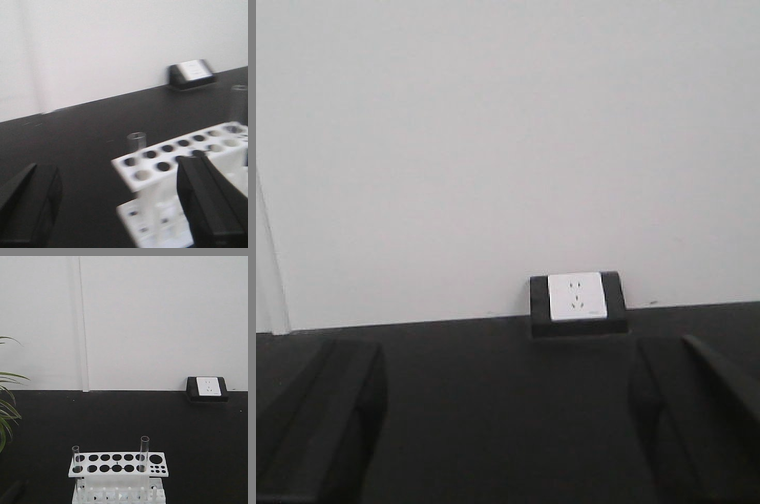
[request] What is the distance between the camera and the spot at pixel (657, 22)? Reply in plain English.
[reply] In this image, the depth of the spot at pixel (657, 22) is roughly 74.7cm.
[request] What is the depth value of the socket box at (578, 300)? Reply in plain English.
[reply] The depth of the socket box at (578, 300) is 81.1cm.
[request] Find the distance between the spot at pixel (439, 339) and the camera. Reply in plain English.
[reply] Measured from the camera, the spot at pixel (439, 339) is 83.2cm away.
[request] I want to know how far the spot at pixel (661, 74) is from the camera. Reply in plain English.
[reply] From the viewpoint of this photo, the spot at pixel (661, 74) is 76.7cm away.
